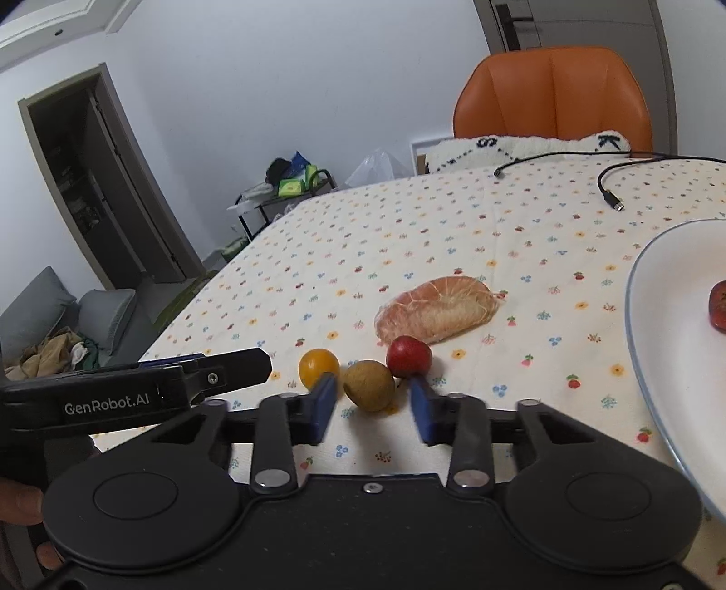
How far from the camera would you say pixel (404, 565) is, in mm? The camera is 37 millimeters from pixel (404, 565).
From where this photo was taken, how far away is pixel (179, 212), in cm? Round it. Maybe 233 centimeters.
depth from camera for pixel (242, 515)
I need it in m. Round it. The depth is 0.05 meters.
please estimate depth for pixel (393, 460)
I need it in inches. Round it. Roughly 6 inches.
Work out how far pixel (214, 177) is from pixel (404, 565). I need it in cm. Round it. Approximately 256 centimeters.
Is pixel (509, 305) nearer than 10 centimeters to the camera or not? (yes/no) No
